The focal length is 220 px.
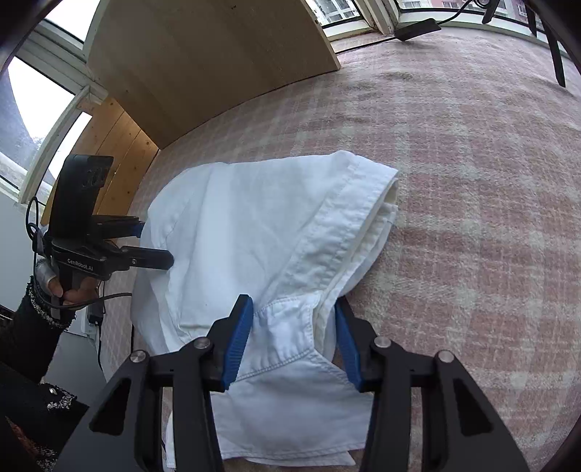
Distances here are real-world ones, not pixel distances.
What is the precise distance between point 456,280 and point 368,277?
4.6 cm

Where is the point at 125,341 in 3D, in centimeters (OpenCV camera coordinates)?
(-26.8, 15.9, 25.8)

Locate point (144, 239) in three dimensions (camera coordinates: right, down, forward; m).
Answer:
(-0.170, -0.003, 0.217)

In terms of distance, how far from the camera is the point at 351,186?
3.92 inches

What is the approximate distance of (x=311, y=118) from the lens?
184 millimetres

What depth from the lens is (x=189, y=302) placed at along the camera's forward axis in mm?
132

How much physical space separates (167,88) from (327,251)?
43.8 cm

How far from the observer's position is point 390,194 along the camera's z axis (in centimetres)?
10.3

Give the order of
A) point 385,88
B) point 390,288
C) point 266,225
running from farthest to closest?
point 385,88
point 266,225
point 390,288

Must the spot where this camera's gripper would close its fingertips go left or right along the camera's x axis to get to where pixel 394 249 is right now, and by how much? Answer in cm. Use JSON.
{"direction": "right", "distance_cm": 5.1}

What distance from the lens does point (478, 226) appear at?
0.084 meters

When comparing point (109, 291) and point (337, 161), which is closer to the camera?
point (337, 161)

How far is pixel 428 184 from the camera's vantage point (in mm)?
106

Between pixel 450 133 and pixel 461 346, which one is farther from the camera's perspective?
pixel 450 133

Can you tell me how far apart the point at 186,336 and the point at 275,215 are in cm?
10.1

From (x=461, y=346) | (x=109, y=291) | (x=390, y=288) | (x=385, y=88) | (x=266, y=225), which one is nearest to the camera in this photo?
(x=461, y=346)

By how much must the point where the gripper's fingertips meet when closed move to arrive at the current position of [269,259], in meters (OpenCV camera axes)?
(-0.013, -0.027, -0.014)

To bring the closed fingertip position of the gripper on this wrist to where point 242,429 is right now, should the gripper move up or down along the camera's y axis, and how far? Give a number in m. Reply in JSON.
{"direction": "down", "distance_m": 0.068}

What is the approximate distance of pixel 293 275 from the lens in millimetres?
101

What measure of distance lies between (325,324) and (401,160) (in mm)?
106

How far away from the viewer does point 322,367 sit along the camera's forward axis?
0.274 feet

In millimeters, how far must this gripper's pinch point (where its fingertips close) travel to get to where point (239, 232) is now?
54

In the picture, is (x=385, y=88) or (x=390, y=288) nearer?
(x=390, y=288)

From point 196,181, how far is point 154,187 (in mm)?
284

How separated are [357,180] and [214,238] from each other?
0.096 meters

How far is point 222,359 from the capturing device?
68mm

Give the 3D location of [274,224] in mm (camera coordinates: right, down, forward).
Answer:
(-10, -9, 119)
